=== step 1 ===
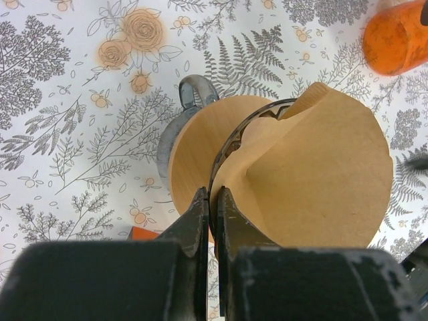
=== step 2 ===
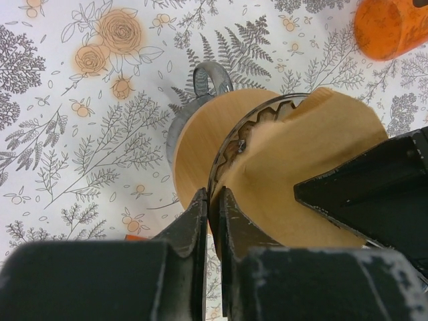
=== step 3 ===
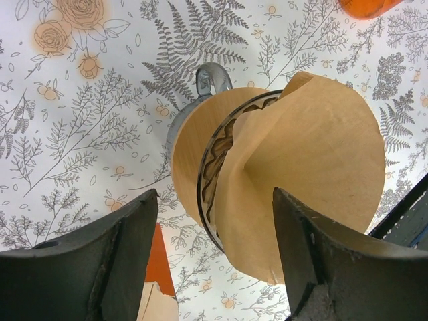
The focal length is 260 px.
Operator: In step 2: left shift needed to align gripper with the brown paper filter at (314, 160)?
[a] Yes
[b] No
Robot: b
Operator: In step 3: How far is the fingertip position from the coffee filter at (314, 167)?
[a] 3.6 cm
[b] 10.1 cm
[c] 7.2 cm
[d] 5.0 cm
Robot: c
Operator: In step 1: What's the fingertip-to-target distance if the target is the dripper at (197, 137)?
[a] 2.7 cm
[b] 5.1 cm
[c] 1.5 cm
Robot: b
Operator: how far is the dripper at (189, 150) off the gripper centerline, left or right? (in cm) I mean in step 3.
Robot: 1.8 cm to the left
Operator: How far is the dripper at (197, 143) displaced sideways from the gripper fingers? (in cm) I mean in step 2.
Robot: 1.2 cm to the left
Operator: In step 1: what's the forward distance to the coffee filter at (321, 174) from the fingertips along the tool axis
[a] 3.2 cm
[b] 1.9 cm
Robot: b
